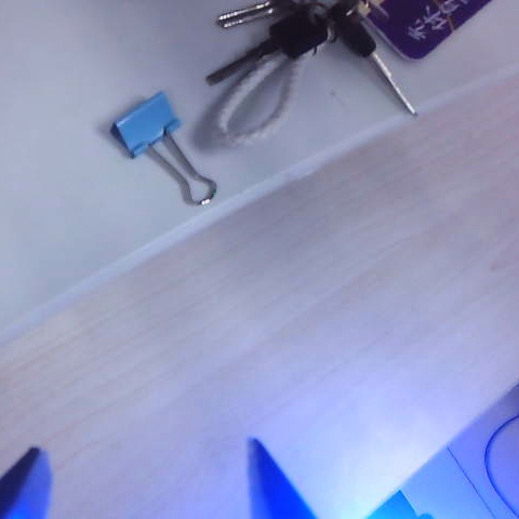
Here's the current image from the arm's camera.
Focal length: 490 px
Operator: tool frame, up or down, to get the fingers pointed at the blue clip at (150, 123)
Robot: To aim directly at the blue clip at (150, 123), the end effector must shift, in its own frame, up.
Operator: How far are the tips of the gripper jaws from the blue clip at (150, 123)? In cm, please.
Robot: The fingertips are 14.2 centimetres from the blue clip at (150, 123).
